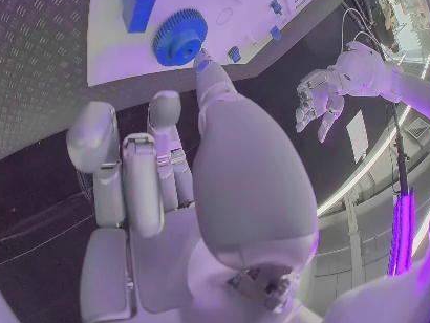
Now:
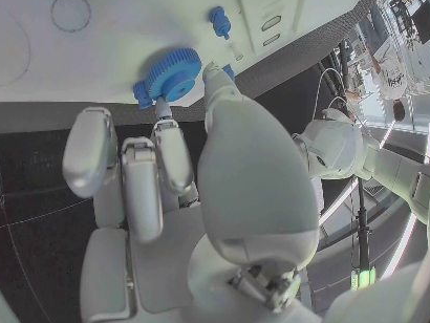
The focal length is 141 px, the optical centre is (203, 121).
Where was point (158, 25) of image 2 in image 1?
[250, 14]
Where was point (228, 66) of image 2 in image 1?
[274, 27]
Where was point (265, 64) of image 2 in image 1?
[297, 18]
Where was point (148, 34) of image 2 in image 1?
[245, 19]
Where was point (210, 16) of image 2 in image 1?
[271, 4]
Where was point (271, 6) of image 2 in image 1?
out of view
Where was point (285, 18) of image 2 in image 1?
out of view
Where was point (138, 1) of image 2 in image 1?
[247, 6]
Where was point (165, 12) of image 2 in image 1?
[254, 8]
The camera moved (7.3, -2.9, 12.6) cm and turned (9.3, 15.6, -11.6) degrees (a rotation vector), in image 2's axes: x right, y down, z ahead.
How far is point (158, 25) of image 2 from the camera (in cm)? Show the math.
Match in image 1: (250, 14)
Lens distortion: too large to triangulate
Depth by eye ≈ 9.5 cm
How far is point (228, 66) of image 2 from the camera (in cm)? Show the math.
Match in image 1: (274, 27)
Lens distortion: too large to triangulate
Depth by eye ≈ 20.8 cm
